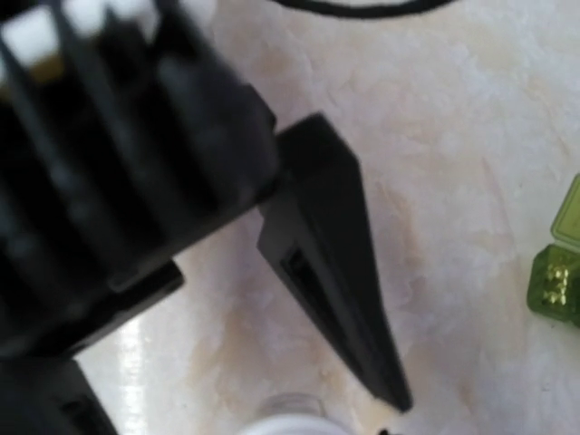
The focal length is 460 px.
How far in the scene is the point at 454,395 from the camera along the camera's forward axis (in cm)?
23.2

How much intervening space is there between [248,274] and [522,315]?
160 millimetres

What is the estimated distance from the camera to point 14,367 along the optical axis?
0.346ft

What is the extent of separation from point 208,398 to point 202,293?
0.058 metres

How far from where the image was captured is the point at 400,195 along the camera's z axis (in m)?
0.277

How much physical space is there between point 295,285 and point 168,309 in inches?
4.75

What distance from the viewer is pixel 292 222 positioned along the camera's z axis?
0.127m

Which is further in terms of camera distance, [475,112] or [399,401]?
[475,112]

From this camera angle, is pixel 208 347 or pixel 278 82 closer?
pixel 208 347

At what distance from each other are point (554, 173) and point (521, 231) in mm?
52

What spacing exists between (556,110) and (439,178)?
0.112 meters

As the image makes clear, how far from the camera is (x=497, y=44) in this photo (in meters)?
0.321

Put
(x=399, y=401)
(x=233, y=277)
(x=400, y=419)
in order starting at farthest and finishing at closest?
(x=233, y=277), (x=400, y=419), (x=399, y=401)

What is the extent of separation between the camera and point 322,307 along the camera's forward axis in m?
0.154

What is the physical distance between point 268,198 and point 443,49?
25.4 cm

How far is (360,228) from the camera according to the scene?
122 millimetres

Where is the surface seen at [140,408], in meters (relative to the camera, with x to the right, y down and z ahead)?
(-0.079, 0.103, 0.235)

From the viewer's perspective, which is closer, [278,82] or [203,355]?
[203,355]

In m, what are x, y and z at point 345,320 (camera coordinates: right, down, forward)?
(0.017, 0.029, 0.129)

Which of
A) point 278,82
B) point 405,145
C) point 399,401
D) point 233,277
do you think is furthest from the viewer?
point 278,82

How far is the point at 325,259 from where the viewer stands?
12.0 centimetres

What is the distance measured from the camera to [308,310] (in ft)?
0.530

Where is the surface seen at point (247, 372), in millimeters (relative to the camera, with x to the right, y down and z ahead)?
(-20, 83, 241)
